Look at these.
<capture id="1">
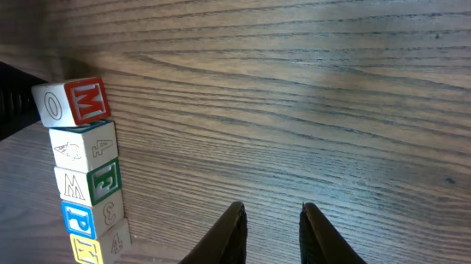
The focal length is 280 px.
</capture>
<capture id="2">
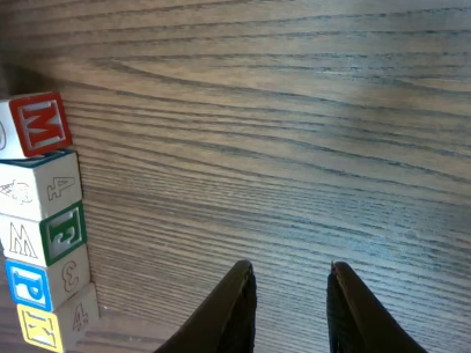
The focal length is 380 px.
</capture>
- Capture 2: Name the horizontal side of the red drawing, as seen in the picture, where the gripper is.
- Right.
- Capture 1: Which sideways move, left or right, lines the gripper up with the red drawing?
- Left.
